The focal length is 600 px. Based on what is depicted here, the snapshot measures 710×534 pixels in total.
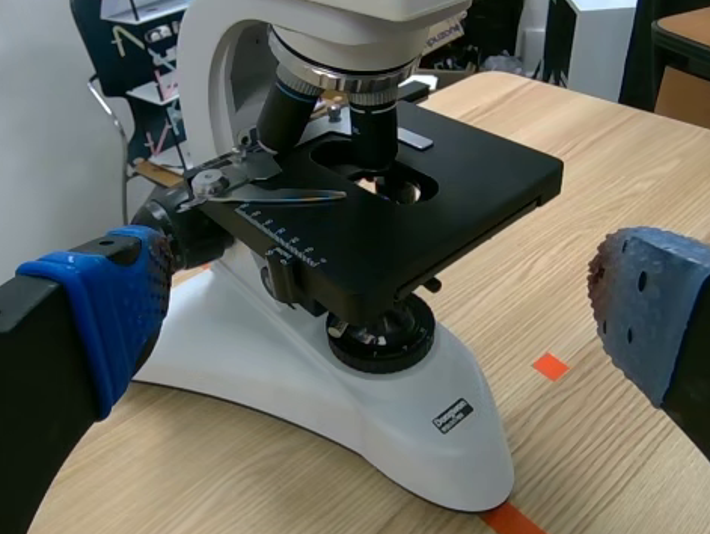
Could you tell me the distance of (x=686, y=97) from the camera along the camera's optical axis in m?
0.982

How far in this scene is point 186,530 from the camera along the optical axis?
0.353 m

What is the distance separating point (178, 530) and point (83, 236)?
1382mm

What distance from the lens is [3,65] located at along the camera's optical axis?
123.4 centimetres

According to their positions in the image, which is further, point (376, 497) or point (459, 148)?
point (376, 497)

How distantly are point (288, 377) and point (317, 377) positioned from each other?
0.019m

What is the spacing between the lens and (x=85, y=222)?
1.559 m

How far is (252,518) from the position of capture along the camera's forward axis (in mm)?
357

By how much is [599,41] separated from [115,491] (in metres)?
1.918

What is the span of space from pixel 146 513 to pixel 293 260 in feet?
0.723

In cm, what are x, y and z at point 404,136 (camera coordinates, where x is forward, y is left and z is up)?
(31.8, -2.6, 7.0)

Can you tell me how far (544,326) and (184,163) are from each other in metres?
1.035

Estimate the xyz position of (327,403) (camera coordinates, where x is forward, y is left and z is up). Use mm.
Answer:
(350, 16, -80)

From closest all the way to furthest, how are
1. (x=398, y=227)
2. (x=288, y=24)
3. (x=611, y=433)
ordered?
(x=288, y=24) < (x=398, y=227) < (x=611, y=433)

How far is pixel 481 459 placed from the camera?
33.2 cm

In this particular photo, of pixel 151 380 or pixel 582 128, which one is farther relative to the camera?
pixel 582 128

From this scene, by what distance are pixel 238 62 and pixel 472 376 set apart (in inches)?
8.66

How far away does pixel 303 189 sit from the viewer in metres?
0.281

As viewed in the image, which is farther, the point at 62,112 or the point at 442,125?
the point at 62,112

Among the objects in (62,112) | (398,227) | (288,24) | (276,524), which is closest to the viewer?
(288,24)

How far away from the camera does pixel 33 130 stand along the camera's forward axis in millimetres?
1339

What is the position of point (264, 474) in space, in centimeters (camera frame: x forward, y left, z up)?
(37.9, 5.8, -13.3)

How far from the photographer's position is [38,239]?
1416 millimetres
